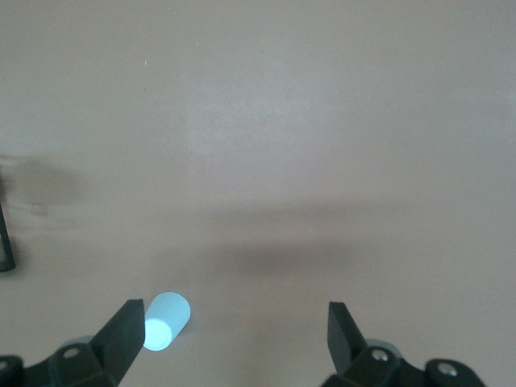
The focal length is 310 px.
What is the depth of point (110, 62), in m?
0.527
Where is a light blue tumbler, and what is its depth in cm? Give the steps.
Pixel: (167, 316)
Endpoints: (144, 345), (181, 295)
Size in the image = √((181 - 144)² + (345 - 295)²) = 62 px
Actual size ≈ 10.3 cm
Distance = focal length · actual size / size in the image = 310 · 10.3 / 62 = 51.5 cm
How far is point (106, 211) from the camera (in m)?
0.562
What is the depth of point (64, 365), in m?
0.099
